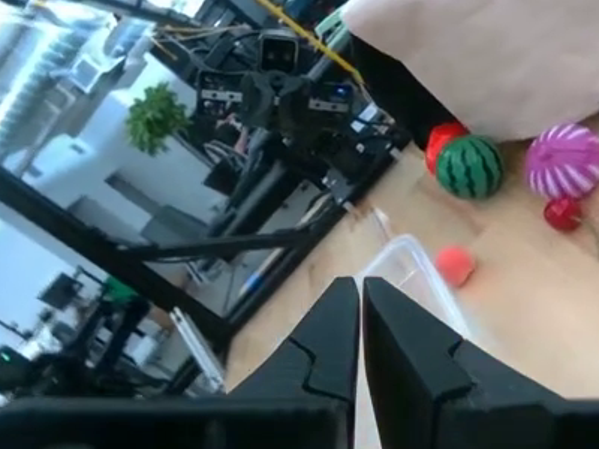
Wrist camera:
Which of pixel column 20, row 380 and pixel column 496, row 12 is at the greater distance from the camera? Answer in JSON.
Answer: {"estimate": "pixel column 20, row 380"}
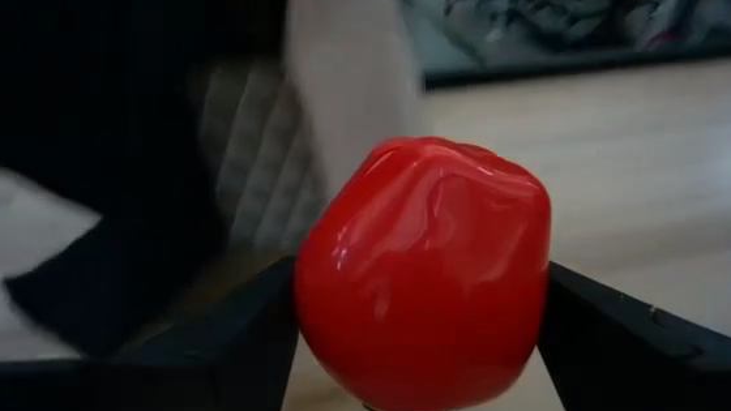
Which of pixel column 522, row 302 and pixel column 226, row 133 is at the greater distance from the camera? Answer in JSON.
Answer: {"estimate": "pixel column 226, row 133"}
